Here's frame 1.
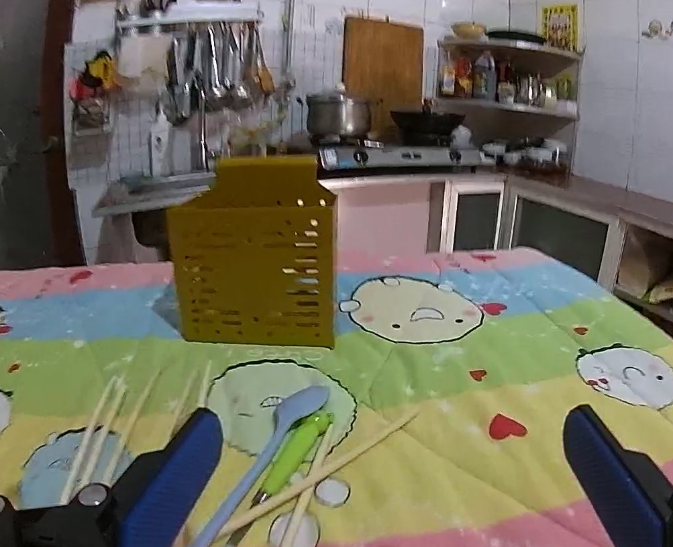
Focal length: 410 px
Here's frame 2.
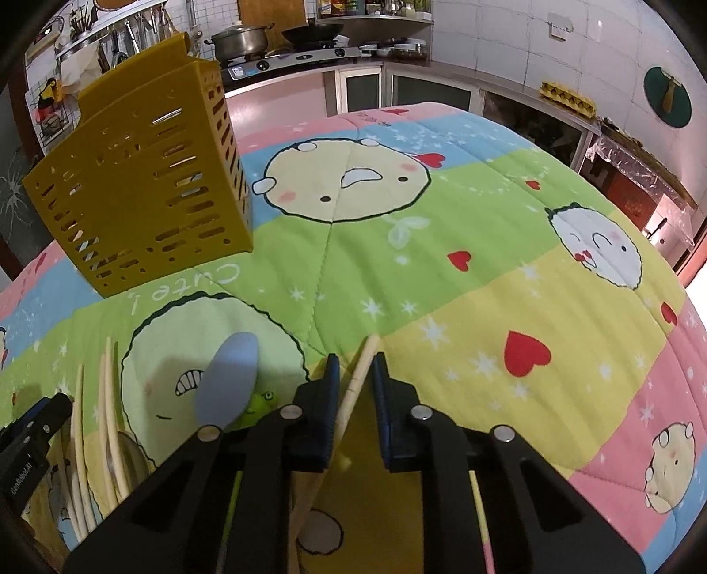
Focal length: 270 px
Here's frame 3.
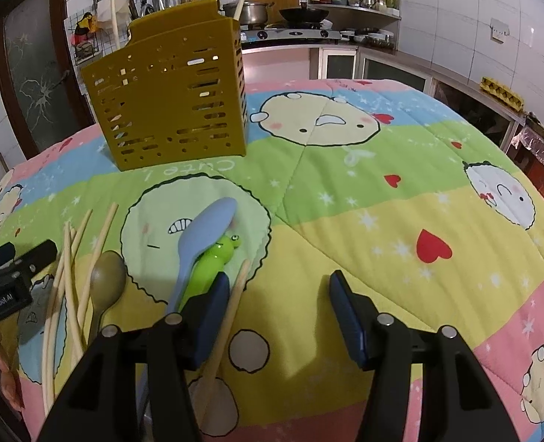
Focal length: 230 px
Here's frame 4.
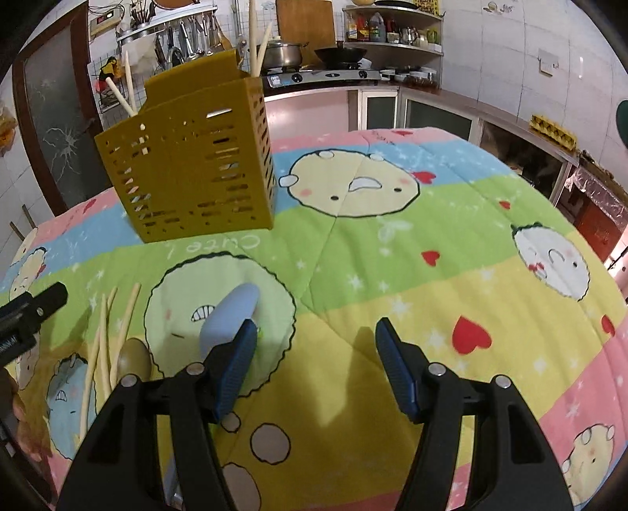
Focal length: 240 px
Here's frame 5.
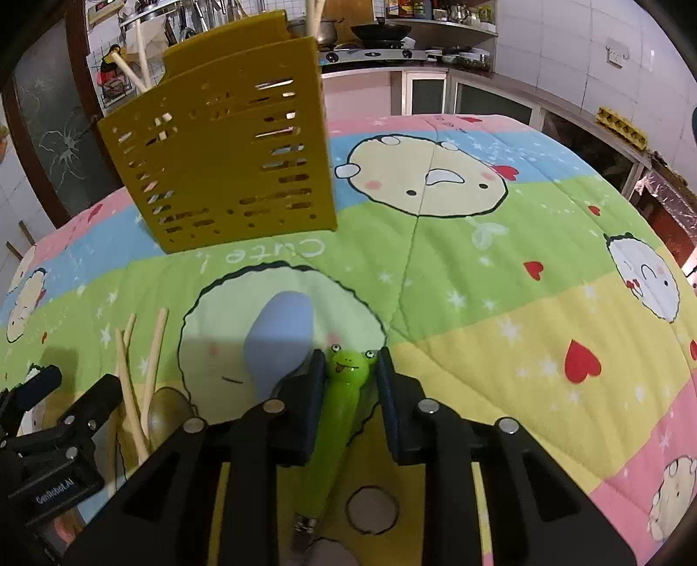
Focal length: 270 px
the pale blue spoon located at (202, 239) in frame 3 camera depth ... 130 mm
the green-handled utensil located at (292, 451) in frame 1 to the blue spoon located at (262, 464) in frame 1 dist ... 24 mm
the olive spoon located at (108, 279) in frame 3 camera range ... 119 mm
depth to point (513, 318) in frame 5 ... 124 mm
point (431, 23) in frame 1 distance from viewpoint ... 1825 mm
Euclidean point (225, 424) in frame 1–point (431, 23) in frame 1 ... 2161 mm
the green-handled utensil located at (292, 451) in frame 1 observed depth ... 248 mm
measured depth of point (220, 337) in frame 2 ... 133 mm
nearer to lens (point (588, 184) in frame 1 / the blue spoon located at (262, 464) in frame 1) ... the blue spoon located at (262, 464) in frame 1
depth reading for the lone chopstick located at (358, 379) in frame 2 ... 114 mm
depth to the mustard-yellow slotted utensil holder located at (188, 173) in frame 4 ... 170 mm
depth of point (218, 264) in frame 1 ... 362 mm
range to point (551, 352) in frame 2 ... 112 mm
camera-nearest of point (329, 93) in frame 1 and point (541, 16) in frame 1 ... point (329, 93) in frame 1
